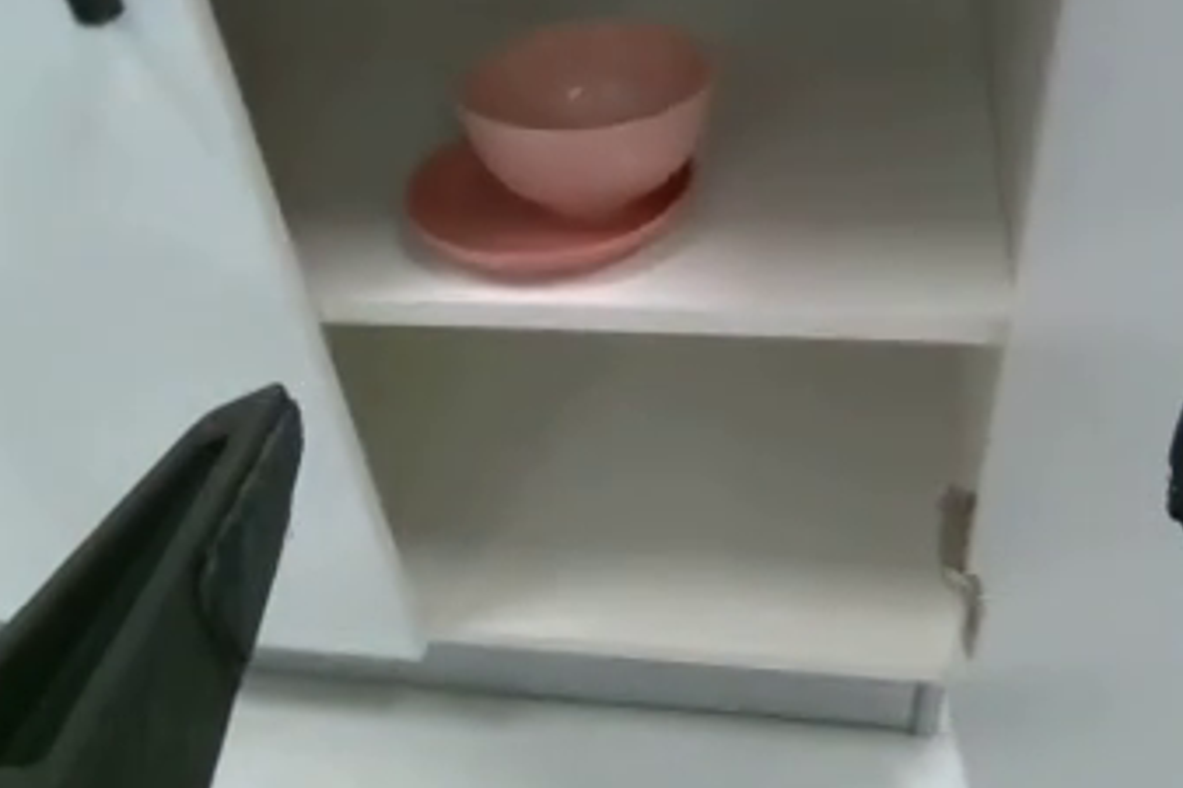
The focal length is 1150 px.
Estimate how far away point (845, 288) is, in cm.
58.3
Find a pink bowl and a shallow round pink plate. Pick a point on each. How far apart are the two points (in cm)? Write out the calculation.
Pink bowl: at (586, 99), depth ≈ 65.7 cm
Shallow round pink plate: at (477, 222), depth ≈ 62.3 cm
Gap in the image plane ≈ 9.6 cm
Depth gap = 65.7 − 62.3 = 3.4 cm
Total distance = √(gap in the image plane² + depth gap²) = √(9.6² + 3.4²) = 10.2 cm
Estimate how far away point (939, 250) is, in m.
0.595
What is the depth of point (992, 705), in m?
0.628
